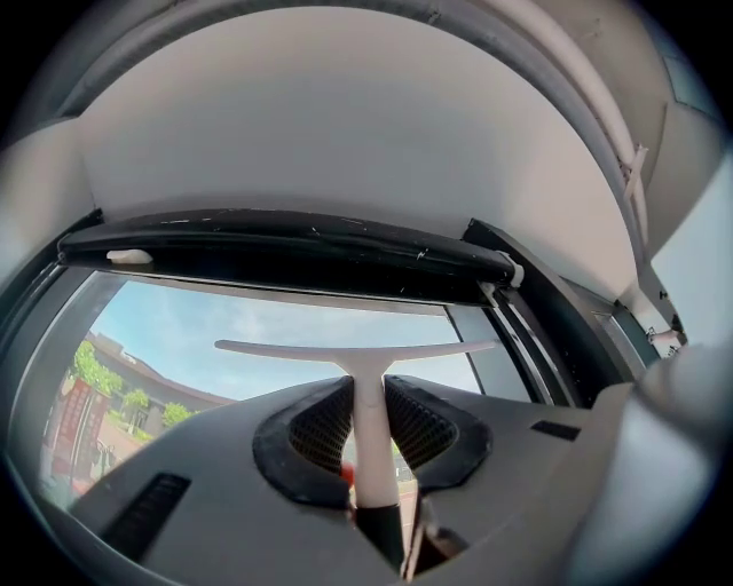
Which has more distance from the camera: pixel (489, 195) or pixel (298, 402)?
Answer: pixel (489, 195)
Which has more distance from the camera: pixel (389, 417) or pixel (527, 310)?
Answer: pixel (527, 310)
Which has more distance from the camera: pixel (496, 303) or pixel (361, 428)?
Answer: pixel (496, 303)
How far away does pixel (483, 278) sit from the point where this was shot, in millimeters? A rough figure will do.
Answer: 153
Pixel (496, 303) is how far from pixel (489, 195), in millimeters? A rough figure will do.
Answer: 194
